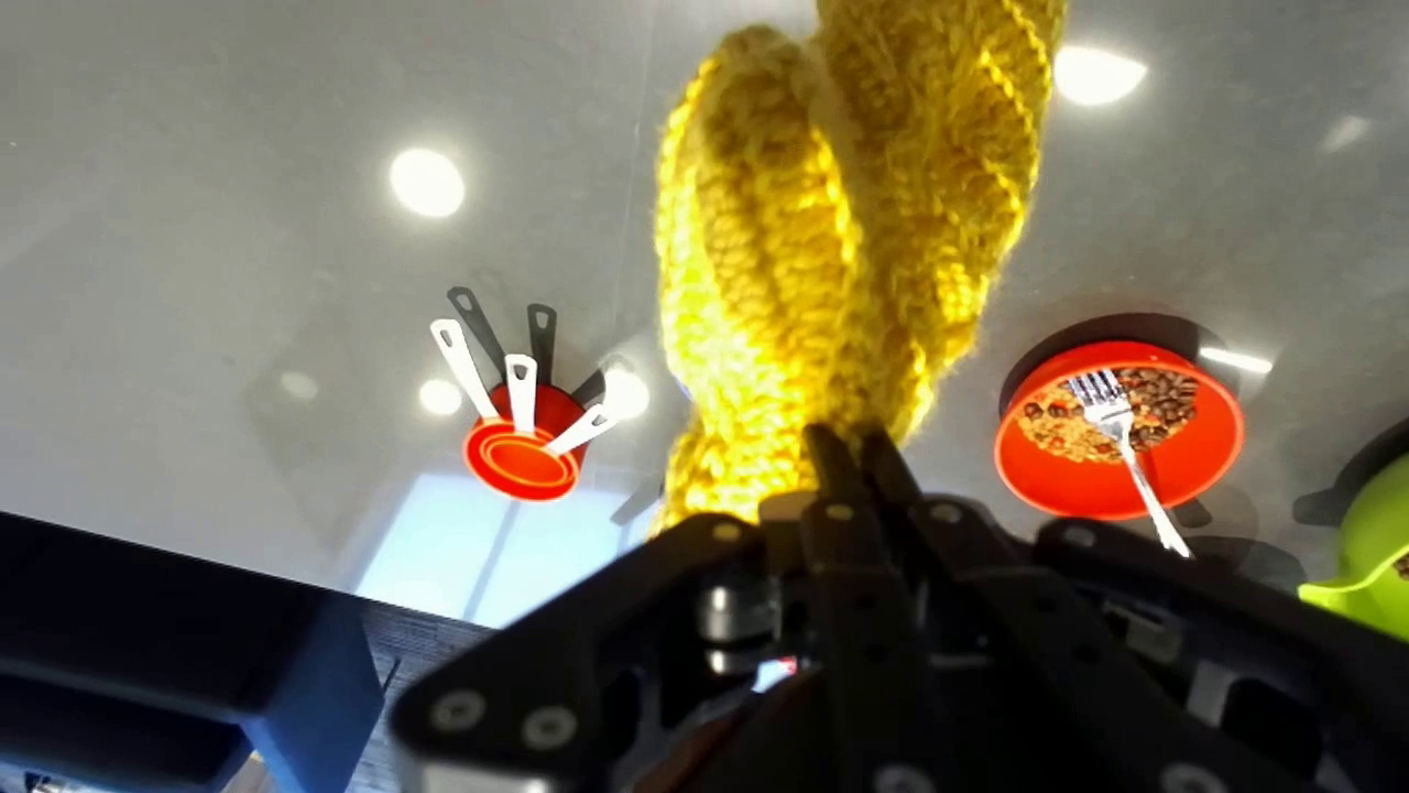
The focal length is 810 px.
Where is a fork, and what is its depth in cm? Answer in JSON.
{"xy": [1098, 389], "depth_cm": 51.6}
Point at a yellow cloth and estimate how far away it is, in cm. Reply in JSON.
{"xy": [849, 174], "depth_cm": 17.2}
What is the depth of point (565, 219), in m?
0.502
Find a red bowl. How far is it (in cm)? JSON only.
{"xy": [1063, 486], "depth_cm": 56.3}
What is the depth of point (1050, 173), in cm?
44.0
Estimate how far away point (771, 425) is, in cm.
17.3
